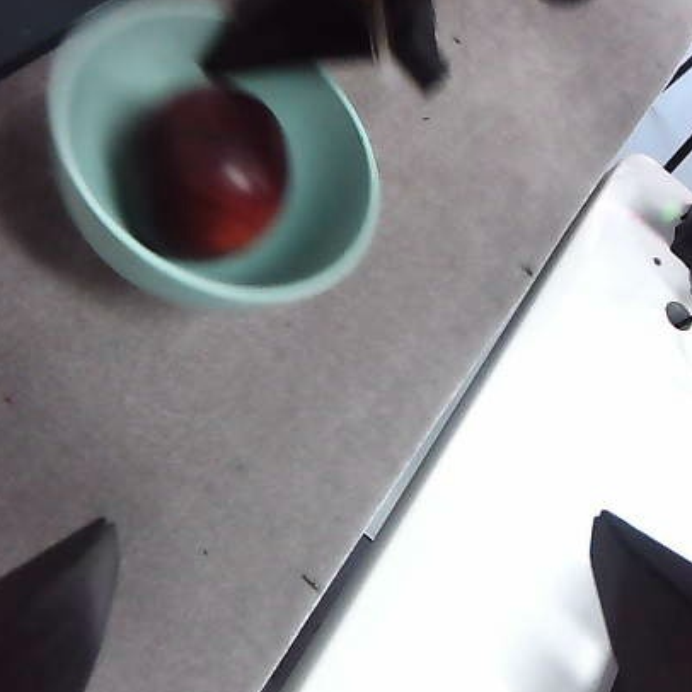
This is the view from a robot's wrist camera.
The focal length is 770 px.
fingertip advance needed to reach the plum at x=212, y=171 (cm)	20.1
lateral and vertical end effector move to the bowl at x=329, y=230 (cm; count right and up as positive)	(-1.3, +0.1)
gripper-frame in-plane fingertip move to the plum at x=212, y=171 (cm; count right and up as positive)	(-5.7, +3.1)
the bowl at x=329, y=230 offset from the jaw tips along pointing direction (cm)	23.5
